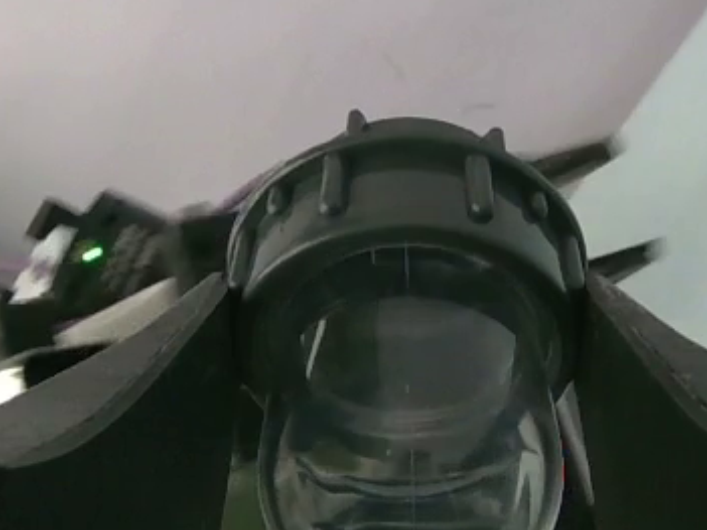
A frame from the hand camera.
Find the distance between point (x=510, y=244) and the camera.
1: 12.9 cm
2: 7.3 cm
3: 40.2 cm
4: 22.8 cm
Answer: 1
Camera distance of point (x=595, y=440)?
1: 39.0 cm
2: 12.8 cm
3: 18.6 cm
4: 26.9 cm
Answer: 2
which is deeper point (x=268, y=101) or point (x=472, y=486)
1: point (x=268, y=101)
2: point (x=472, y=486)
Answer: 1
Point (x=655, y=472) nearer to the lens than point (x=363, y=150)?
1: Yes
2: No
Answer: 1
